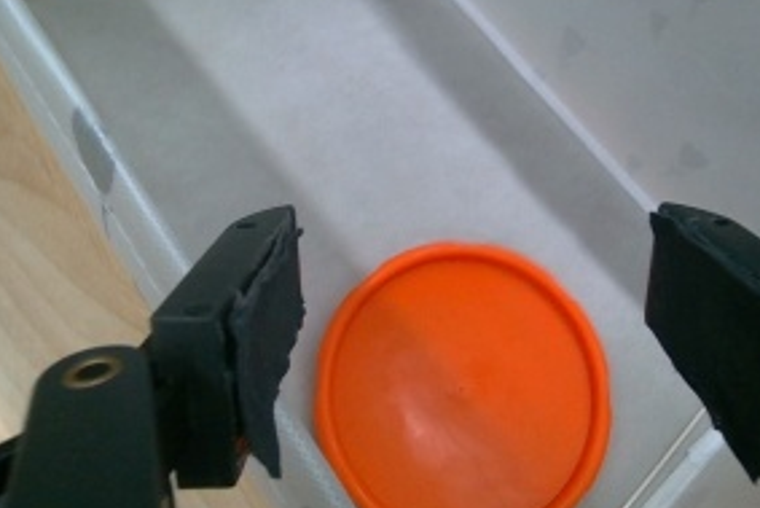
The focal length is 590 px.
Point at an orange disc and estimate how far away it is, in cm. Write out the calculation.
Position in the image: (463, 385)
Edges: (315, 383), (608, 383)
Size in the image = 608 − 315 = 293 px
Real size ≈ 15.3 cm
Depth = focal length × real size ÷ size in the image = 590 × 15.3 ÷ 293 = 30.8 cm
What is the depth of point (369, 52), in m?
0.387
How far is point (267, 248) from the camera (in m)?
0.086
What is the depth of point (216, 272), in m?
0.078
